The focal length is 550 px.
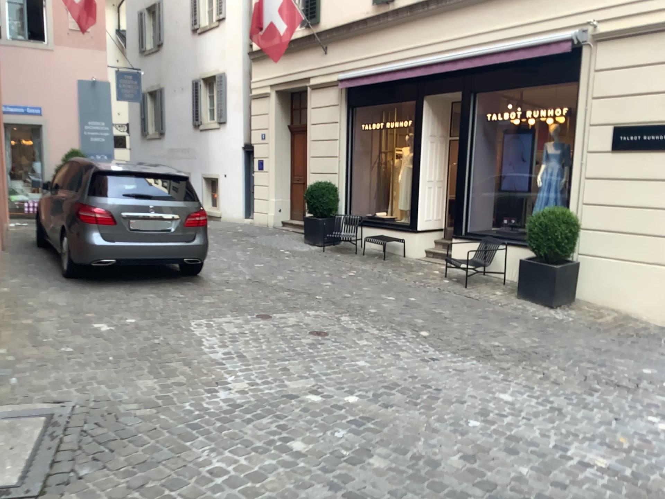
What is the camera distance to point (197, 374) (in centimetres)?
383

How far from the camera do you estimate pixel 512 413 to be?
361cm

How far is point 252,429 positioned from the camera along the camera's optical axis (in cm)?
302

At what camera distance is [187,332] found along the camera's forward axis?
4.86 m

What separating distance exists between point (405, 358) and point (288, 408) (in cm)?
156

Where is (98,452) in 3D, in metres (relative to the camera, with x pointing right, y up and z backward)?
(-1.10, -0.97, -2.64)

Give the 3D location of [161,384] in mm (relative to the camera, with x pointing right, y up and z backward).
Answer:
(-1081, -879, -3578)

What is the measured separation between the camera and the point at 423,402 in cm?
365

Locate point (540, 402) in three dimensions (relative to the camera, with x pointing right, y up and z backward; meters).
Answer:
(1.50, -1.08, -3.87)

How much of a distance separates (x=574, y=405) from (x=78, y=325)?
13.3ft

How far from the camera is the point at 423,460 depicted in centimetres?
283

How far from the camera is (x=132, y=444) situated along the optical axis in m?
2.74

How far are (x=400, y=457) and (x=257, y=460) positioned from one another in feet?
2.42

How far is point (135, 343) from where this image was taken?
14.6 ft

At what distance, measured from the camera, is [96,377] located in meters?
3.63
